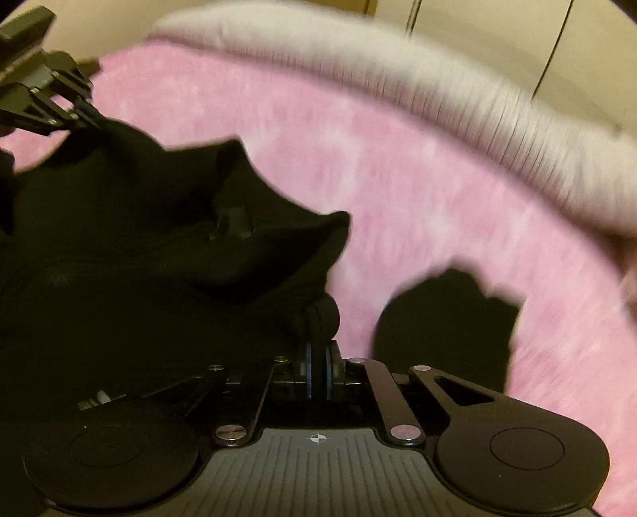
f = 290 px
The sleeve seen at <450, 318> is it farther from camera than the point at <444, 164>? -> No.
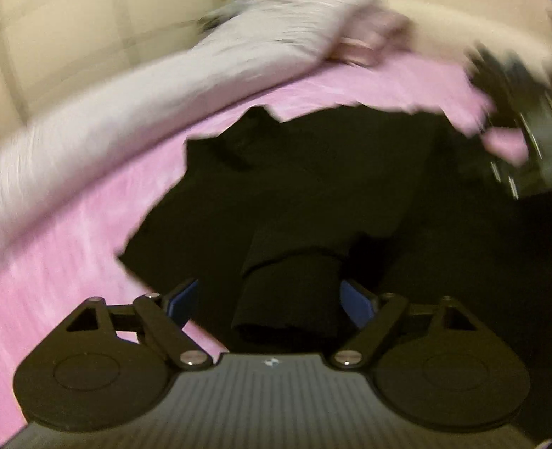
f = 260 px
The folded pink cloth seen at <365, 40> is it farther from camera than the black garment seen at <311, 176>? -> Yes.
